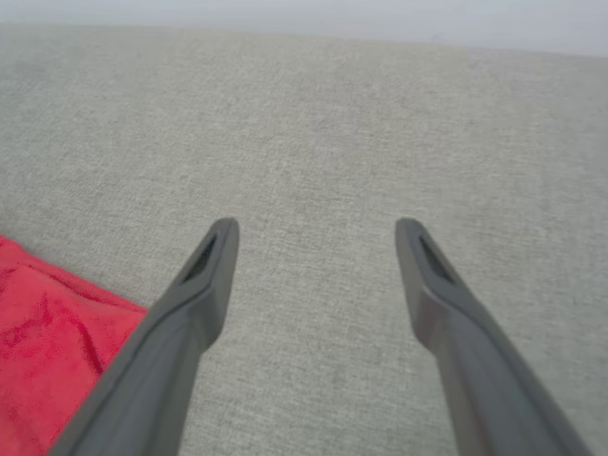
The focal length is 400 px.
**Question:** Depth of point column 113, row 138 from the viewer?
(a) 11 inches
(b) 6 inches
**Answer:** a

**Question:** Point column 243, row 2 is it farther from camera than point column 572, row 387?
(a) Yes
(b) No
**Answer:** a

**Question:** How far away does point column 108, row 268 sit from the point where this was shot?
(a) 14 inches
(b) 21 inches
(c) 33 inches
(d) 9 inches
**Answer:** d

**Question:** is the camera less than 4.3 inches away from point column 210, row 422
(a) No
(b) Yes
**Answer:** a

